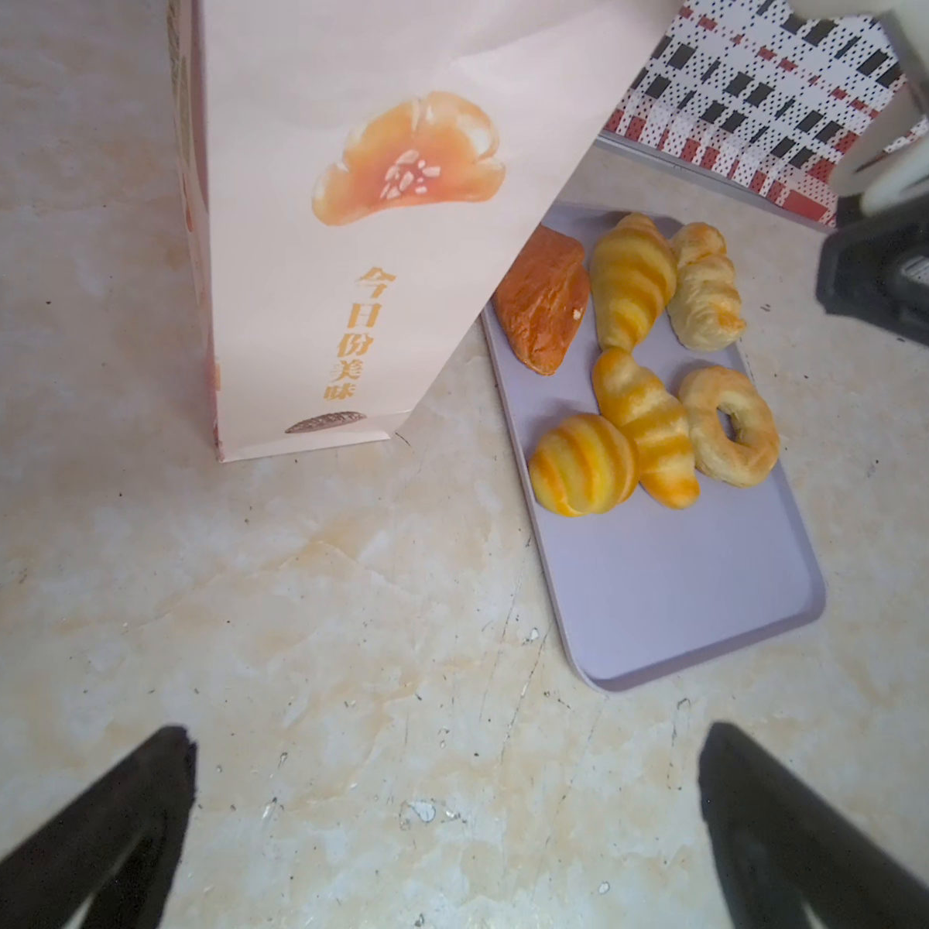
* **the flat lilac tray seen at (x=682, y=594) left/right from fingers:** Right: 185mm
* **the flat lilac tray seen at (x=682, y=594) ahead of fingertips along the gripper's axis:** 252mm
